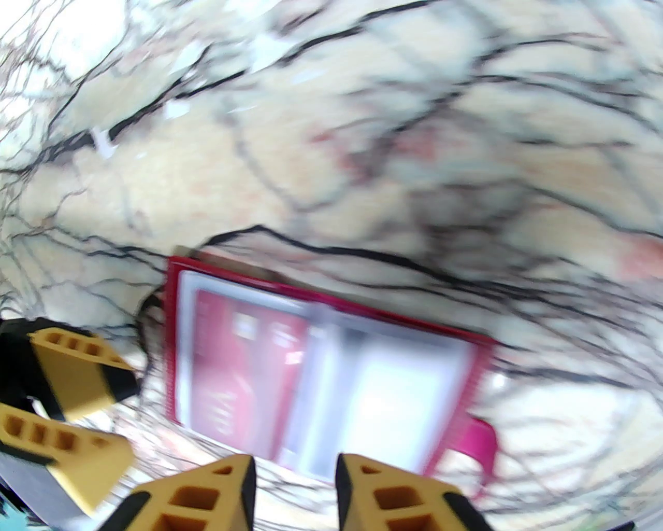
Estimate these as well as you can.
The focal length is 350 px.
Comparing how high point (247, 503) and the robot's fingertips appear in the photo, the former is lower.
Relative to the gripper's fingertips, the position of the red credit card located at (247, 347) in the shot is higher.
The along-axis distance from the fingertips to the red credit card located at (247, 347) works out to 6.3 centimetres.
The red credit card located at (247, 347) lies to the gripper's left.
